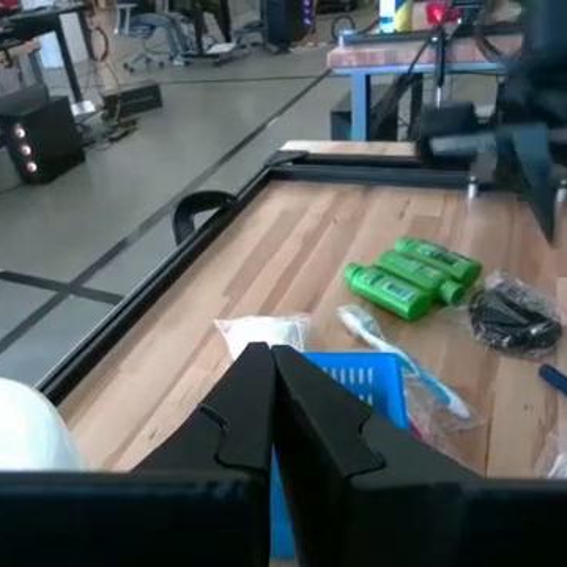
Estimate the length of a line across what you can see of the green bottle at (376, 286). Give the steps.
Physical size ~ 9.8 cm
Endpoints: (344, 270), (427, 311)
Apparent size = sqrt((427 - 344)**2 + (311 - 270)**2) = 93 px
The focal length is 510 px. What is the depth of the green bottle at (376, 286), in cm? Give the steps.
Depth = focal length * physical size / apparent size = 510 * 9.8 / 93 = 53.7 cm
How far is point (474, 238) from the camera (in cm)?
63.0
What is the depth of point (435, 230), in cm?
66.0
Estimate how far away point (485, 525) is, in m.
0.04
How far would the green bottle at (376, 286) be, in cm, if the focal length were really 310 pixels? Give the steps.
Depth = focal length * physical size / apparent size = 310 * 9.8 / 93 = 32.7 cm
